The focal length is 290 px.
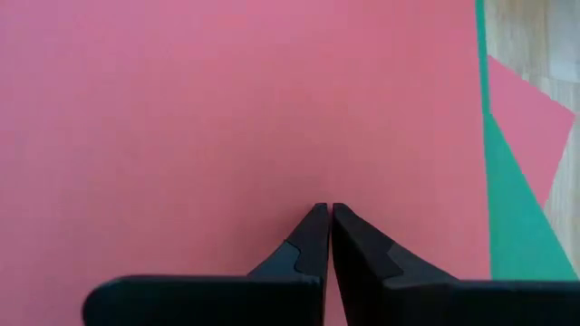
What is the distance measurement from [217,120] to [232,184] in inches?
0.84

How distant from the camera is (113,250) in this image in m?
0.086

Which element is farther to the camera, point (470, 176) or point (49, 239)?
point (470, 176)

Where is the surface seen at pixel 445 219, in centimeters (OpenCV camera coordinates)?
(5.7, 2.0, 10.8)

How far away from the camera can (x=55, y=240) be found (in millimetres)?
84

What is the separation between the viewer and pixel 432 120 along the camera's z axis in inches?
4.33

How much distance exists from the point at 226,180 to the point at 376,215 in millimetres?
53

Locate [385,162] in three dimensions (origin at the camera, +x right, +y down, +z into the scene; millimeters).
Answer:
(33, -1, 105)

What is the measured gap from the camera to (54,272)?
8.3 centimetres

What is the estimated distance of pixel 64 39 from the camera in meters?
0.090

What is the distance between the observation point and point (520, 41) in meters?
0.127

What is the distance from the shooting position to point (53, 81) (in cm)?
8.8

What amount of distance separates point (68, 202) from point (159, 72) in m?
0.047

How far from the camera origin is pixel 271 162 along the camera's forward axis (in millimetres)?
98

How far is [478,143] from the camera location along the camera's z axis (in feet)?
0.372

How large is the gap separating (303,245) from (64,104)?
0.271 feet

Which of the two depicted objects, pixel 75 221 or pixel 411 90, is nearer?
pixel 75 221

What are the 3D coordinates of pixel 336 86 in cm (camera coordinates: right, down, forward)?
(1.6, -2.8, 10.4)

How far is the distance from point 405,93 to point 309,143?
0.042 meters

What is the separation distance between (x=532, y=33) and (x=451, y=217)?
0.093 metres

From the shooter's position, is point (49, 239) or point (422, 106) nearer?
point (49, 239)
